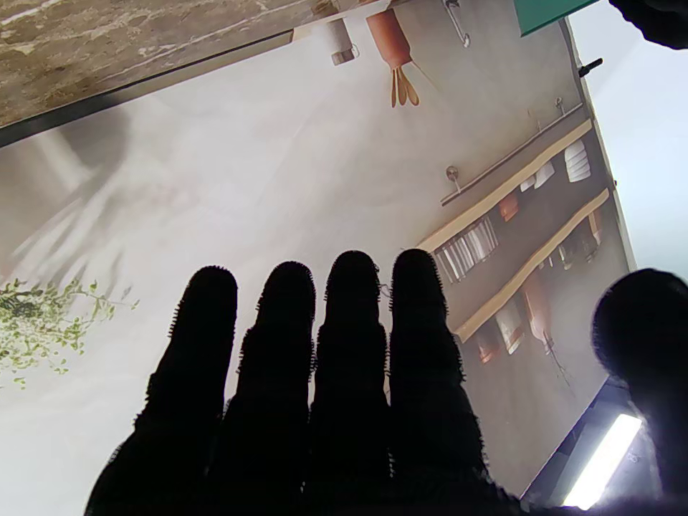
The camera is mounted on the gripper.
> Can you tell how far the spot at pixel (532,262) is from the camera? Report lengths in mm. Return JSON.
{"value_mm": 968}
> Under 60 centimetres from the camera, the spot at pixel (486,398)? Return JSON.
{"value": false}
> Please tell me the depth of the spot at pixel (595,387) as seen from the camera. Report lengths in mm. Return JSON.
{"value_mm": 1152}
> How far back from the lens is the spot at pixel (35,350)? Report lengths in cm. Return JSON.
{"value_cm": 49.8}
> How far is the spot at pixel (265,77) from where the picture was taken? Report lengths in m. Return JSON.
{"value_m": 0.634}
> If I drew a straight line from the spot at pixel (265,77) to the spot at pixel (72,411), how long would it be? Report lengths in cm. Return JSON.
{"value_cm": 56.4}
